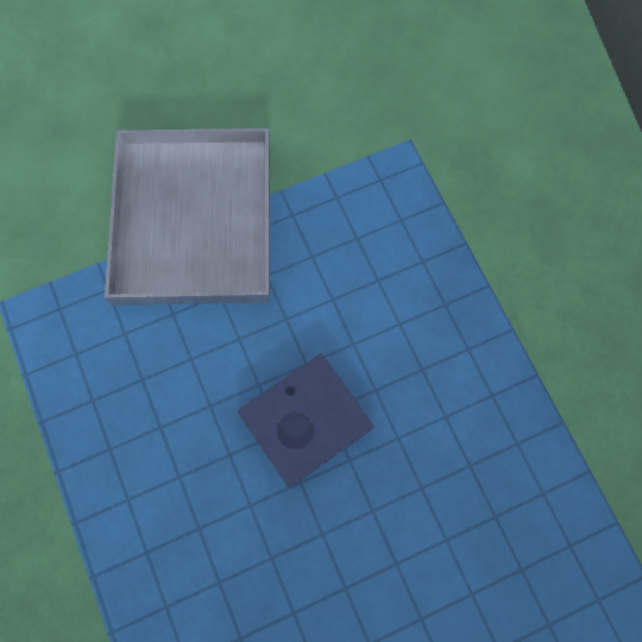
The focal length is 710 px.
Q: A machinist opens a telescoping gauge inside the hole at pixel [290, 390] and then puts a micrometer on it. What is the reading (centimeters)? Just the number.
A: 0.8
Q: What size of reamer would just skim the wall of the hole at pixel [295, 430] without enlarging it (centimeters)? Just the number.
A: 3.0
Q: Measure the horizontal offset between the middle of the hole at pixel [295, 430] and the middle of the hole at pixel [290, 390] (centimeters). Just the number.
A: 3.2
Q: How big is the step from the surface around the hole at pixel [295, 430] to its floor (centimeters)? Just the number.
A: 0.6
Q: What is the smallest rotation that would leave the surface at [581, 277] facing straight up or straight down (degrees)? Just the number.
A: 0
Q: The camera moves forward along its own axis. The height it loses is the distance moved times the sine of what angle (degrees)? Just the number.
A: 73
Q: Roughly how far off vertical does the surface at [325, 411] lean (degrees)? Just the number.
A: 90
